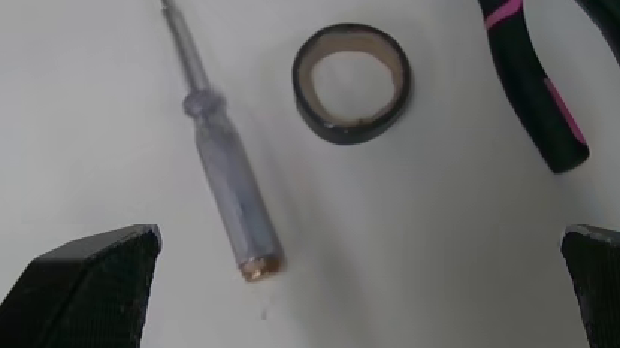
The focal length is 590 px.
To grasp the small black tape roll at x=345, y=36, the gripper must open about 4.1 centimetres.
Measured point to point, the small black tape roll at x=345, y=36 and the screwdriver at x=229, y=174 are 6.6 centimetres apart.
